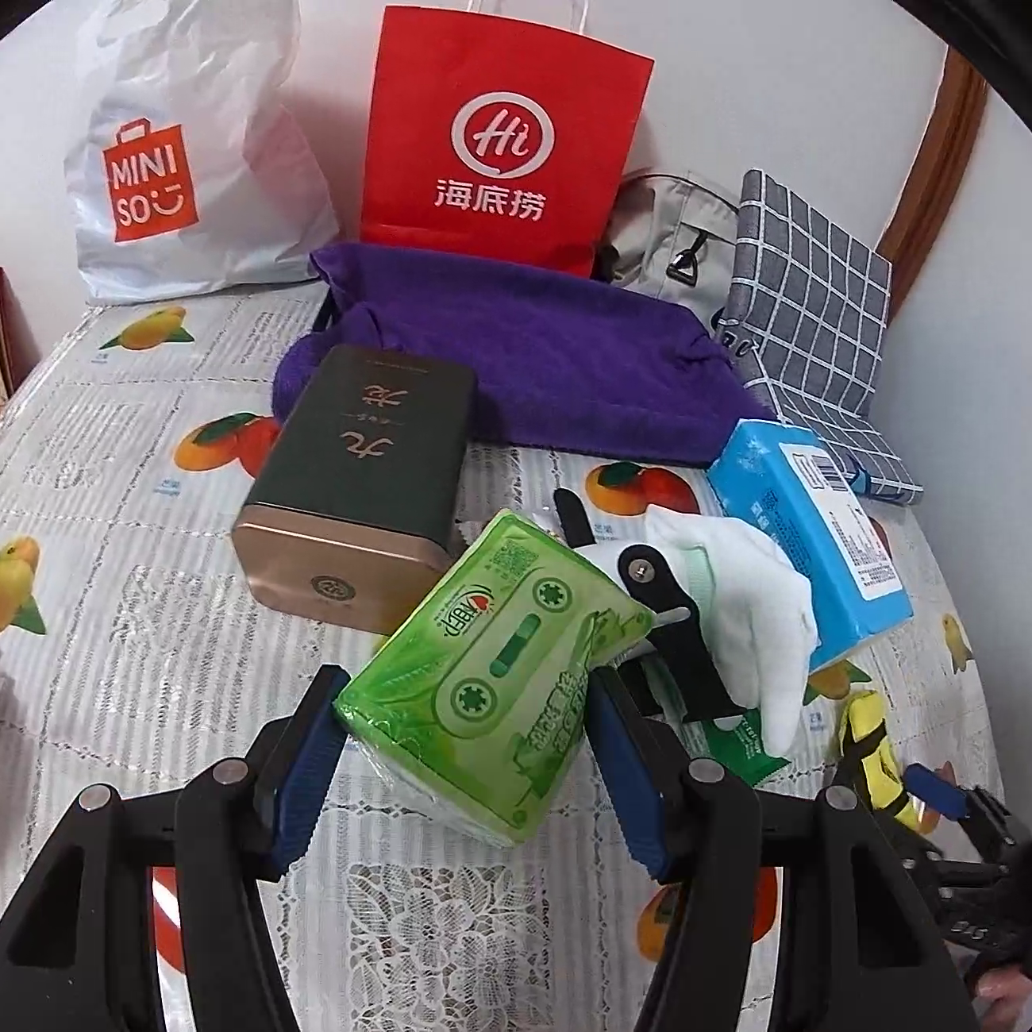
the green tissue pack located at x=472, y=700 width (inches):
1.9
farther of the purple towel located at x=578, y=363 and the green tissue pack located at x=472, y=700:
purple towel
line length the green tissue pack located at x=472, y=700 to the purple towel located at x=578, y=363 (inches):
12.7
